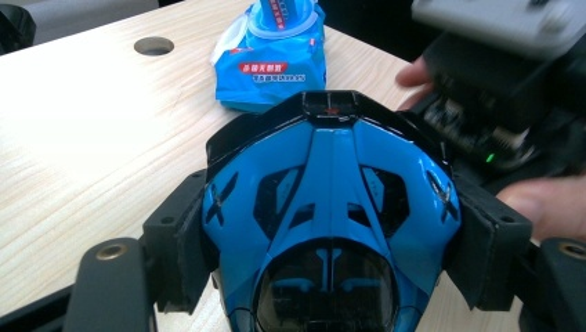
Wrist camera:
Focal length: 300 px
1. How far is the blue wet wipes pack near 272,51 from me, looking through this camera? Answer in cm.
around 29.5 cm
